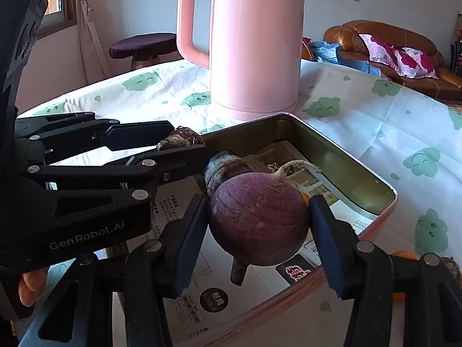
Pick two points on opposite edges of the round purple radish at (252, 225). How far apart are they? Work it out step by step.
Physical span ≈ 4.6 cm
Edge pixels: (211, 233), (309, 215)
Span in pixels = sqrt((309 - 211)^2 + (233 - 215)^2) = 100 px
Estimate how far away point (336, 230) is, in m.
0.09
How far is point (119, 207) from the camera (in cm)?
7.4
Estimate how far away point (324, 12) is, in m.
2.34
